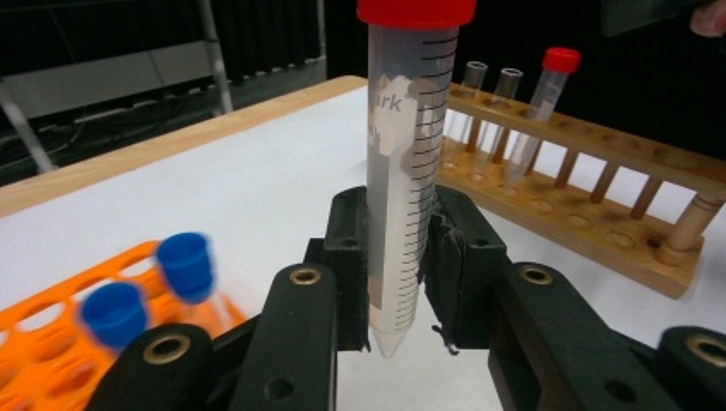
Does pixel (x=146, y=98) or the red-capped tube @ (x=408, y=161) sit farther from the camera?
Pixel (x=146, y=98).
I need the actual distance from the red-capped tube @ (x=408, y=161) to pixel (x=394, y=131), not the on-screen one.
7mm.
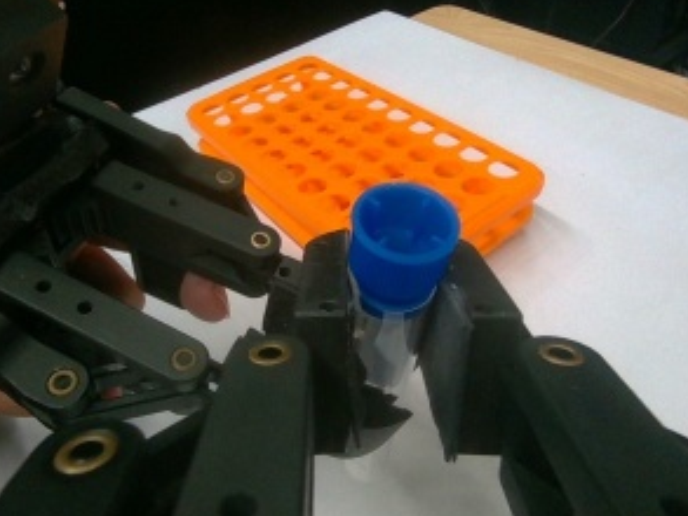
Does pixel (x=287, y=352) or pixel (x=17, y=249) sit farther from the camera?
Pixel (x=17, y=249).
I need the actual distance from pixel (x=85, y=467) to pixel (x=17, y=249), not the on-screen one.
84mm.
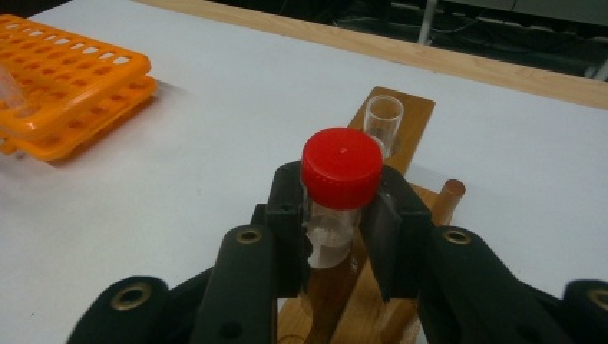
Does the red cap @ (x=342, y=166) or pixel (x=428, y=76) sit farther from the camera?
Pixel (x=428, y=76).
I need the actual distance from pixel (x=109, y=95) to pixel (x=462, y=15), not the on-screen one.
2104mm.
